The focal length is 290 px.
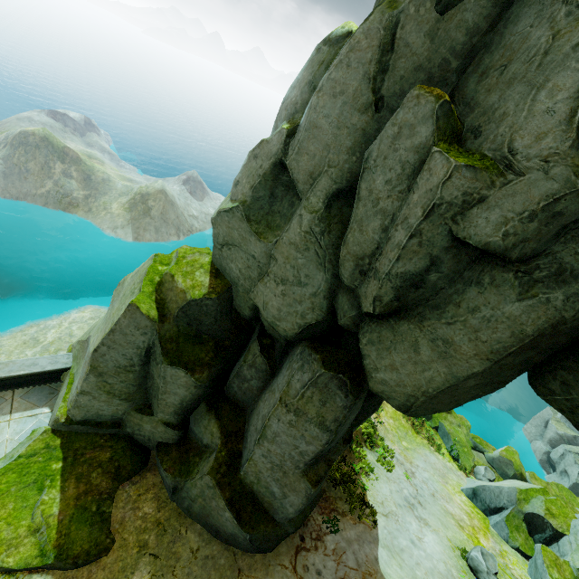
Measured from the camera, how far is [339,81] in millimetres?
5004

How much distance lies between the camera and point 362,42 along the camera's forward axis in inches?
185

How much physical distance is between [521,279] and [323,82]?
4.53 m

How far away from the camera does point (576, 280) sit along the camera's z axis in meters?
3.55

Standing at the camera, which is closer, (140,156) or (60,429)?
(60,429)

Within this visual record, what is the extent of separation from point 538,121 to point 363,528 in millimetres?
12606

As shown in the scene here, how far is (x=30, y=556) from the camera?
23.9ft

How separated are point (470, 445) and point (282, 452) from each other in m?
21.2

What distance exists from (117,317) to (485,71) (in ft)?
31.8

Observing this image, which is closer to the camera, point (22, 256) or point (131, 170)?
point (22, 256)

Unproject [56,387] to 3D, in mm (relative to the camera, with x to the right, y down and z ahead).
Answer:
(-8984, 3785, 11164)

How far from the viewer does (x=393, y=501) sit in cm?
1219

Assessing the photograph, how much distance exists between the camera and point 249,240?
24.3 ft

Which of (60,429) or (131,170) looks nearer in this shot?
(60,429)

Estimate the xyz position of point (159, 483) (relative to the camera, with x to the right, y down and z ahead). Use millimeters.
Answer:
(-4292, 6415, 9570)

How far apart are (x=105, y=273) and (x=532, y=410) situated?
7580 cm

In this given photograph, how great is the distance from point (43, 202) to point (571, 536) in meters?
53.1

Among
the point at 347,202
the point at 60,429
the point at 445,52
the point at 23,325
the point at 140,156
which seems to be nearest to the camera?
the point at 445,52

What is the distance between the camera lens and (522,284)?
4.00m

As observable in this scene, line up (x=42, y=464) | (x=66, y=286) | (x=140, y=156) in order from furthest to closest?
(x=140, y=156)
(x=66, y=286)
(x=42, y=464)

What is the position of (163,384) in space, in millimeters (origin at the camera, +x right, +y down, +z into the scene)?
(-3903, 2924, 8953)

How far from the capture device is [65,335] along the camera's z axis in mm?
23188

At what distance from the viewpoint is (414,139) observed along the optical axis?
4254 millimetres
